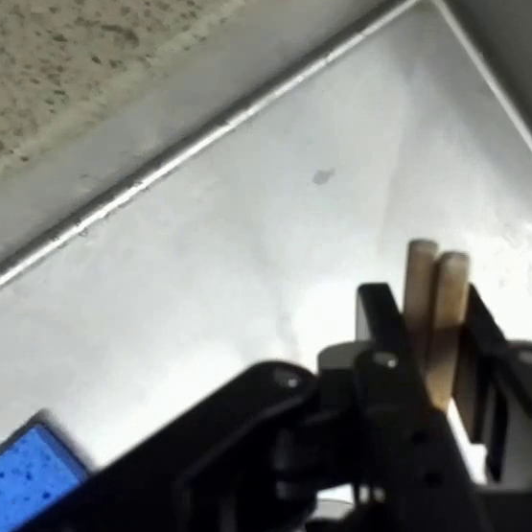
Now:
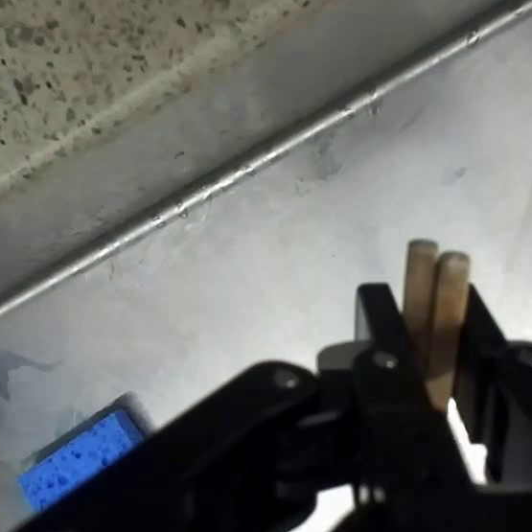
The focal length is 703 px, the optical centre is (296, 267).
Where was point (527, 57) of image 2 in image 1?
[376, 72]
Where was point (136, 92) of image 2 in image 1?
[60, 122]
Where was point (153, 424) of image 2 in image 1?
[75, 435]
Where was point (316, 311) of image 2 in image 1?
[218, 309]
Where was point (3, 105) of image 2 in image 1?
out of view
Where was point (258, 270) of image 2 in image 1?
[160, 277]
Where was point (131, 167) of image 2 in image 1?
[44, 190]
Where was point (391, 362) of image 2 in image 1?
on the gripper
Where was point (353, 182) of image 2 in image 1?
[239, 189]
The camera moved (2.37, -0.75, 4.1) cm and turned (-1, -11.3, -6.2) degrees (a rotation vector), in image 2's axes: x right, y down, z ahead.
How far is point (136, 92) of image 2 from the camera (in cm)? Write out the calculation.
Same point in image 1: (60, 122)
Lens distortion: small
Corrected for the turn = (60, 122) rotated by (1, 11.3, 6.2) degrees = (222, 99)
Shift in x = 222 − 136 = 86 px
Pixels from centre = 222 − 296 = -74 px
Depth = (focal length × move right − pixels from centre × move ahead) / shift = (703 × 2.37 − (-74) × 4.1) / 86 = (1666.11 − (-303.4)) / 86 = 1969.51 / 86 = 22.9 cm
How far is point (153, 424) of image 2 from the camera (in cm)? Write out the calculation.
Same point in image 1: (75, 435)
Lens distortion: small
Corrected for the turn = (75, 435) rotated by (1, 11.3, 6.2) degrees = (205, 399)
Shift in x = 205 − 153 = 52 px
Pixels from centre = 205 − 296 = -91 px
Depth = (focal length × move right − pixels from centre × move ahead) / shift = (703 × 2.37 − (-91) × 4.1) / 52 = (1666.11 − (-373.1)) / 52 = 2039.21 / 52 = 39.2 cm
